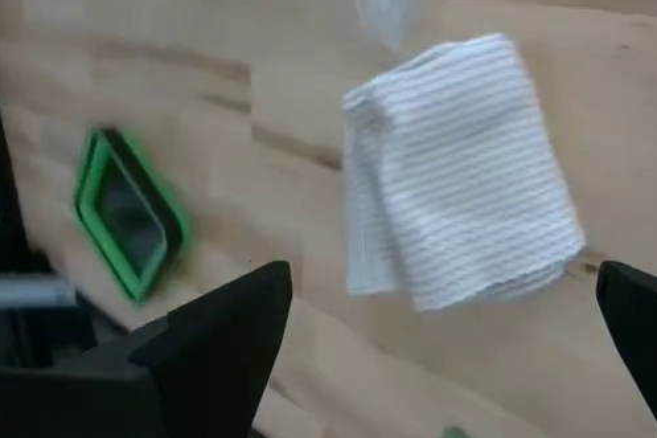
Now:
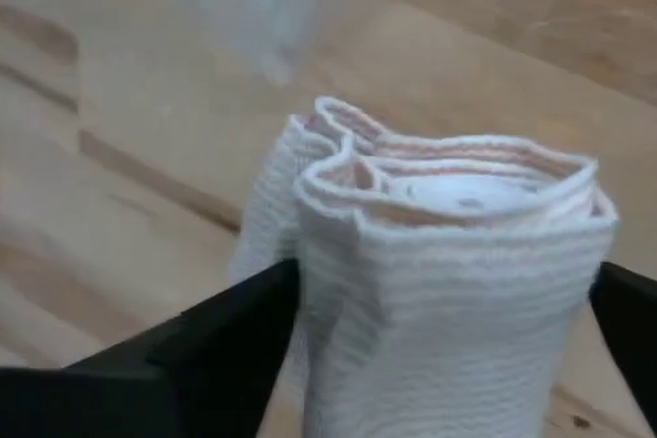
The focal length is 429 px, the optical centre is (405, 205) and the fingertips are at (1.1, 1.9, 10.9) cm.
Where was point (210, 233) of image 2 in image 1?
[328, 174]
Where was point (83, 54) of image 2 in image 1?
[253, 73]
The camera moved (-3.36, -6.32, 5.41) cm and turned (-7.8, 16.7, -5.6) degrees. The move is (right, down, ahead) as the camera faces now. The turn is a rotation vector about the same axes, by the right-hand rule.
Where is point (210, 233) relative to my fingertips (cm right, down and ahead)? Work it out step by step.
Match in image 1: (328, 174)
Lens distortion: small
Without the rotation = (328, 174) rotated by (7.8, -16.7, 5.6) degrees = (191, 93)
Shift in y = 93 − 233 = -140 px
Pixels from centre = 93 − 205 = -112 px
Depth = (focal length × move down − pixels from centre × move ahead) / shift = (429 × (-6.32) − (-112) × 5.41) / (-140) = (-2711.28 − (-605.92)) / (-140) = -2105.36 / (-140) = 15.0 cm
Right of the camera = (x − centre x) × depth / focal length = (210 − 405) × 15.0 / 429 = -6.8 cm
Down from the camera = (y − centre y) × depth / focal length = (233 − 205) × 15.0 / 429 = 1.0 cm
Offset = (right, down, depth) − fingertips = (-6.8, 1.0, 15.0) − (1.1, 1.9, 10.9) = (-7.9, -0.9, 4.1) cm
Between the fingers? no
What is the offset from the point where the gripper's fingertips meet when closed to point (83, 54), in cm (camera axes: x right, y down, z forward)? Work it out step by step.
Match in image 1: (253, 73)
Lens distortion: small
Without the rotation = (253, 73) rotated by (7.8, -16.7, 5.6) degrees = (96, -49)
Shift in y = -49 − 54 = -103 px
Pixels from centre = -49 − 205 = -254 px
Depth = (focal length × move down − pixels from centre × move ahead) / shift = (429 × (-6.32) − (-254) × 5.41) / (-103) = (-2711.28 − (-1374.14)) / (-103) = -1337.14 / (-103) = 13.0 cm
Right of the camera = (x − centre x) × depth / focal length = (83 − 405) × 13.0 / 429 = -9.8 cm
Down from the camera = (y − centre y) × depth / focal length = (54 − 205) × 13.0 / 429 = -4.6 cm
Offset = (right, down, depth) − fingertips = (-9.8, -4.6, 13.0) − (1.1, 1.9, 10.9) = (-10.9, -6.5, 2.1) cm
Between the fingers? no
